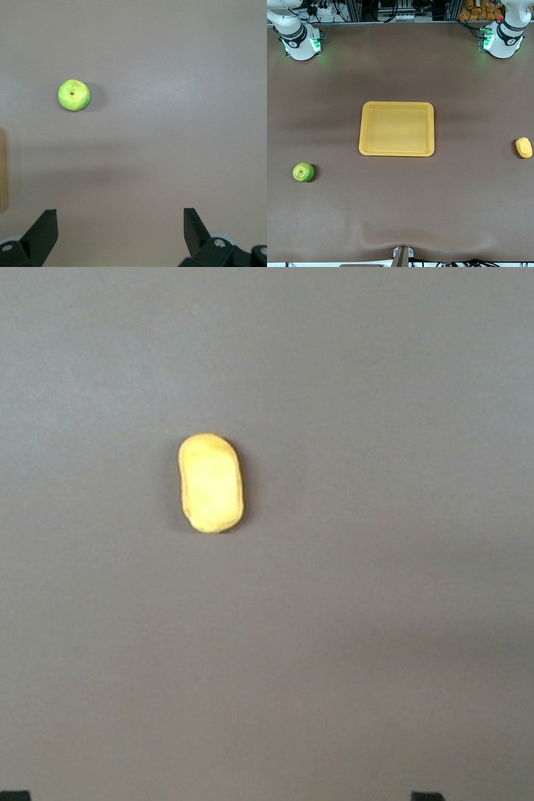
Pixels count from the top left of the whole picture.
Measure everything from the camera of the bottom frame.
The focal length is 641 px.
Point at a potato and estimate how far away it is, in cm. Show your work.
Location: (209, 483)
Edges: (208, 435), (215, 533)
Span in pixels = √((215 - 208)² + (533 - 435)²) = 98 px
Real span ≈ 8.9 cm
Distance from the camera = focal length × real span / span in pixels = 641 × 8.9 / 98 = 58.2 cm
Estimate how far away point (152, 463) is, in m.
0.628
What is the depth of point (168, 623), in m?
0.659
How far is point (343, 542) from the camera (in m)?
0.634
